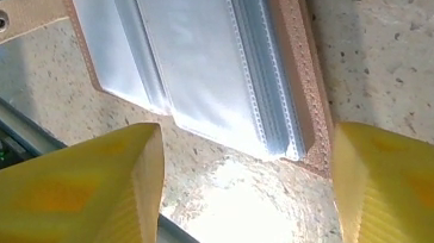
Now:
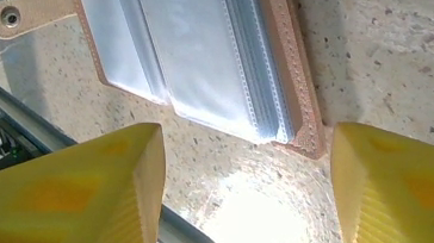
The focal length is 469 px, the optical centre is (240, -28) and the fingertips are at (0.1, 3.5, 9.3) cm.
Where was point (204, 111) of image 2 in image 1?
[207, 123]
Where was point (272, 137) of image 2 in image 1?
[281, 154]
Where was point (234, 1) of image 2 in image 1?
[243, 12]
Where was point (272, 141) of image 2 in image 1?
[281, 157]
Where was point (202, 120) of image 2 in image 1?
[204, 134]
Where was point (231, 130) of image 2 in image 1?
[237, 145]
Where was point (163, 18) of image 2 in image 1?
[165, 26]
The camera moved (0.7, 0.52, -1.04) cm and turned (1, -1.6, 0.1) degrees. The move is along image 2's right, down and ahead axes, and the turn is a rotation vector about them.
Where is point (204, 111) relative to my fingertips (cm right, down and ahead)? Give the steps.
Match in image 1: (207, 123)
Lens distortion: small
Without the rotation = (207, 123) rotated by (-1, 1.6, -0.1) degrees = (220, 132)
Parallax in y = 132 - 111 = 21 px
Pixels from centre = 132 - (-28) = 160 px
Depth = (focal length * move down - pixels from centre * move ahead) / parallax = (469 * 0.52 - 160 * (-1.04)) / 21 = (243.88 - (-166.4)) / 21 = 410.28 / 21 = 19.5 cm
Right of the camera = (x - centre x) * depth / focal length = (204 - 240) * 19.5 / 469 = -1.5 cm
Down from the camera = (y - centre y) * depth / focal length = (111 - (-28)) * 19.5 / 469 = 5.8 cm
Offset = (right, down, depth) - fingertips = (-1.5, 5.8, 19.5) - (0.1, 3.5, 9.3) = (-1.6, 2.3, 10.2) cm
Would the fingertips close on that exact spot? no
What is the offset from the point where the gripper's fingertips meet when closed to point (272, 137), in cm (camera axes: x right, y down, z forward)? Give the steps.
Match in image 1: (281, 154)
Lens distortion: small
Without the rotation = (281, 154) rotated by (-1, 1.6, -0.1) degrees = (295, 164)
Parallax in y = 164 - 137 = 27 px
Pixels from centre = 164 - (-28) = 192 px
Depth = (focal length * move down - pixels from centre * move ahead) / parallax = (469 * 0.52 - 192 * (-1.04)) / 27 = (243.88 - (-199.68)) / 27 = 443.56 / 27 = 16.4 cm
Right of the camera = (x - centre x) * depth / focal length = (272 - 240) * 16.4 / 469 = 1.1 cm
Down from the camera = (y - centre y) * depth / focal length = (137 - (-28)) * 16.4 / 469 = 5.8 cm
Offset = (right, down, depth) - fingertips = (1.1, 5.8, 16.4) - (0.1, 3.5, 9.3) = (1.0, 2.3, 7.1) cm
Would the fingertips close on that exact spot? no
